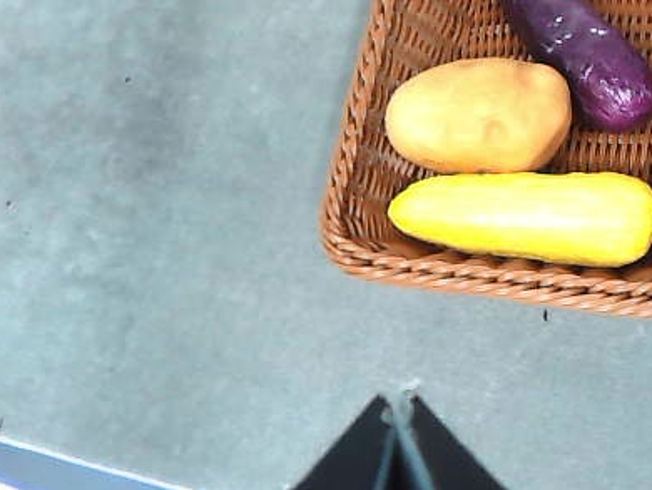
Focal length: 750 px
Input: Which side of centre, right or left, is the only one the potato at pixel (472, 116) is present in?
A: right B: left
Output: A
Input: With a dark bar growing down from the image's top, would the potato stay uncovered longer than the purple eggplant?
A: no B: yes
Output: B
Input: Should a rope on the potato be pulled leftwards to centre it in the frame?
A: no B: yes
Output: B
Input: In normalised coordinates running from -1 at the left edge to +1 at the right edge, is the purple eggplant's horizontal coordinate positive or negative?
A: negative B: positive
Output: B
